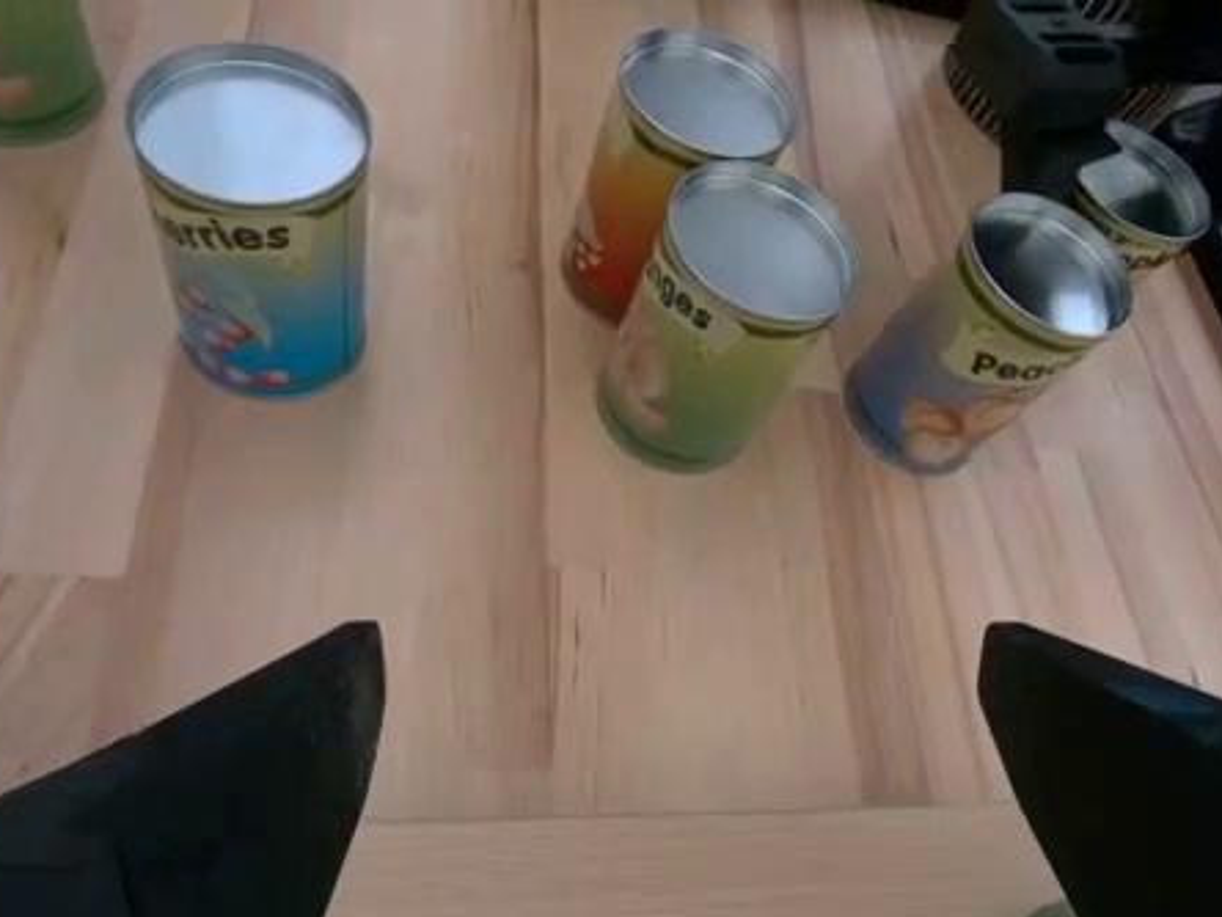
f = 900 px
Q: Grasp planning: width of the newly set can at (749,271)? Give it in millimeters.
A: About 59mm
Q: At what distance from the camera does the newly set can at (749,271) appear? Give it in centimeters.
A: About 28.7cm
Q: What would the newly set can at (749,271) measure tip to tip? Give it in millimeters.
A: About 115mm
